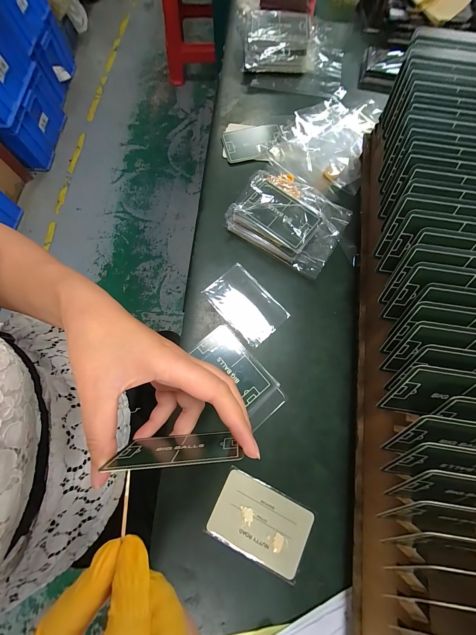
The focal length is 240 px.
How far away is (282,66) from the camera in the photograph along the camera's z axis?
14.07 inches

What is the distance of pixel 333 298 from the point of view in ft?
0.895

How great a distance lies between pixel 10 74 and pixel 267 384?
5.425ft

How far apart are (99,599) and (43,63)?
2018mm

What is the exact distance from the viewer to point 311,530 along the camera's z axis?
21.4 centimetres

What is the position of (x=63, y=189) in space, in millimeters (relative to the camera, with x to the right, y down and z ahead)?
(-890, -656, 1218)

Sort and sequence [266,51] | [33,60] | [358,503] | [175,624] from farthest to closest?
[33,60], [266,51], [358,503], [175,624]

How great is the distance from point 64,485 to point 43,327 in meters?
0.204

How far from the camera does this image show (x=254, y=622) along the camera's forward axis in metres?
0.198

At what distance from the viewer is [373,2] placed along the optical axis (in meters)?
0.425

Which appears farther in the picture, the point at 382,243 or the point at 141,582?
the point at 382,243

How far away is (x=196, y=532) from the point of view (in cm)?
21.2

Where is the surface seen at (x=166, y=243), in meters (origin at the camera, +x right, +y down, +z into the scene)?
(-0.340, -0.349, 1.127)

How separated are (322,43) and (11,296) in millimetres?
534

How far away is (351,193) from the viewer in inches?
12.30

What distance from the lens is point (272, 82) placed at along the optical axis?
0.365 m

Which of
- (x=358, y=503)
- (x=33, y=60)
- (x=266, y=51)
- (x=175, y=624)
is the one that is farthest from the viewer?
(x=33, y=60)

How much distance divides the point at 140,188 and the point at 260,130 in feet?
3.668

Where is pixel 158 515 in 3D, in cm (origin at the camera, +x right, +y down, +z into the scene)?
(-7.2, 17.8, 21.5)

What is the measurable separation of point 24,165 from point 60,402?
1537mm

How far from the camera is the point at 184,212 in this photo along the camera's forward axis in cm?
119.0

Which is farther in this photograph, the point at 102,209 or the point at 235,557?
the point at 102,209
